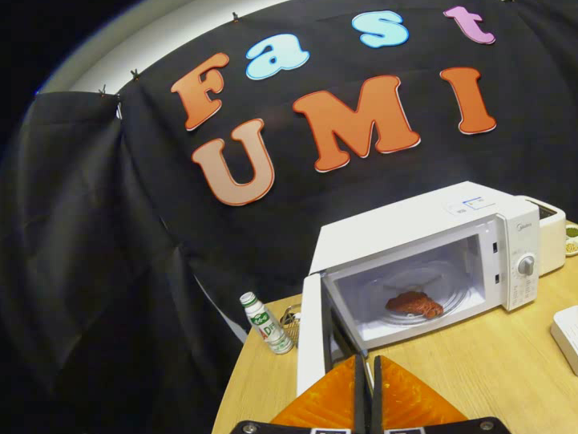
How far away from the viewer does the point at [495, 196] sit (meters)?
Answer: 0.392
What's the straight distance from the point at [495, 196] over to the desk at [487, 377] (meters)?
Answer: 0.390
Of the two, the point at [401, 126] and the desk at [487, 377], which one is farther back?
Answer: point at [401, 126]
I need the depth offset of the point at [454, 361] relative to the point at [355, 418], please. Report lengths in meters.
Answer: 0.245
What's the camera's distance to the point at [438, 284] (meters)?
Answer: 0.484
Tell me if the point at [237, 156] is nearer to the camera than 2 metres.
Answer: Yep
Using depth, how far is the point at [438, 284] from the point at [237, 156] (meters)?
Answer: 0.754
